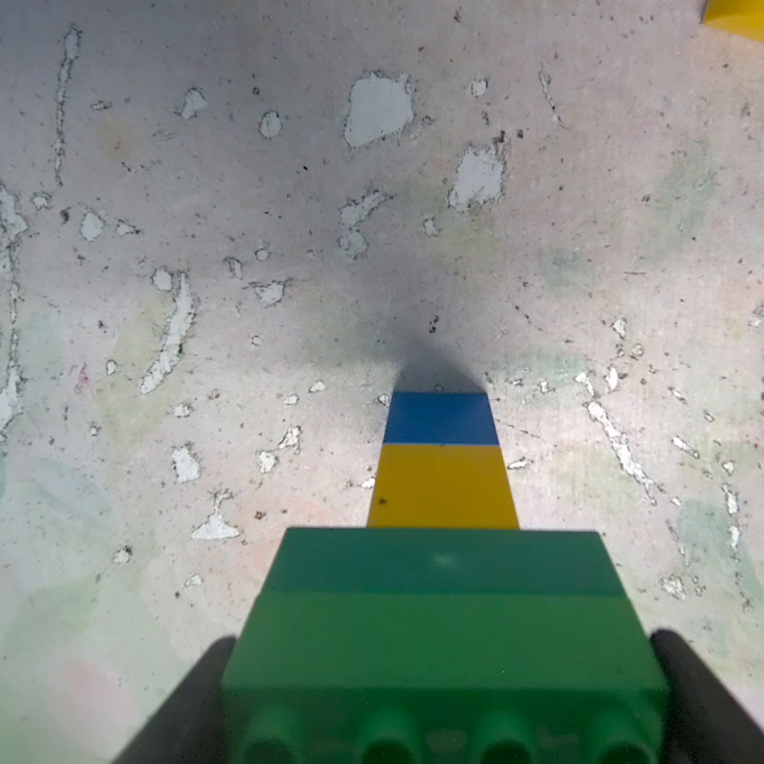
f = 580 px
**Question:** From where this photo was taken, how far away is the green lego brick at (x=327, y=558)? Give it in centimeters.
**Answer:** 8.6 cm

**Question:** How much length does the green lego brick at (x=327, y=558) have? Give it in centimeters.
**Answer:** 5.0 cm

